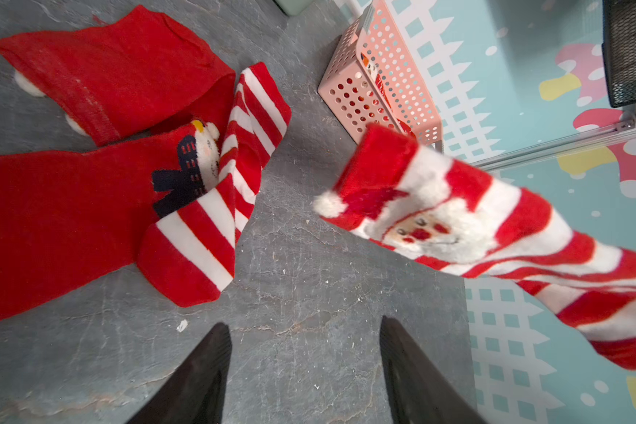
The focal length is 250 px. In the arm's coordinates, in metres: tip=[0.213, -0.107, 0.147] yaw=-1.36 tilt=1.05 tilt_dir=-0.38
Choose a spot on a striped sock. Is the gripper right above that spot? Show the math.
Striped sock: pixel (207, 229)
Where the gripper would land: (179, 314)
Offset right in the image ≈ 0.000 m
Offset up in the image ≈ 0.056 m
Image right, in the arm's axes = (cos(yaw), sin(yaw)) = (cos(-1.36), sin(-1.36)) = (0.209, -0.978)
Image up, in the arm's axes = (-sin(yaw), cos(yaw)) = (0.978, 0.209)
Move = offset right · image right + offset up · image up = 0.000 · (0.209, -0.978) + 0.056 · (0.978, 0.209) = (0.055, 0.012) m
New position = tip + move = (0.213, -0.107) + (0.055, 0.012) = (0.268, -0.095) m
Length of the move = √(0.055² + 0.012²) = 0.056 m
Lined up (within 0.02 m)? 0.056 ≥ 0.02, so no
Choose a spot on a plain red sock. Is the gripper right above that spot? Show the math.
Plain red sock: pixel (112, 69)
Where the gripper would land: (179, 314)
Offset right in the image ≈ -0.077 m
Offset up in the image ≈ 0.153 m
Image right, in the arm's axes = (cos(yaw), sin(yaw)) = (cos(-1.36), sin(-1.36)) = (0.209, -0.978)
Image up, in the arm's axes = (-sin(yaw), cos(yaw)) = (0.978, 0.209)
Move = offset right · image right + offset up · image up = -0.077 · (0.209, -0.978) + 0.153 · (0.978, 0.209) = (0.134, 0.107) m
New position = tip + move = (0.213, -0.107) + (0.134, 0.107) = (0.347, 0.000) m
Length of the move = √(0.134² + 0.107²) = 0.171 m
Lined up (within 0.02 m)? 0.171 ≥ 0.02, so no
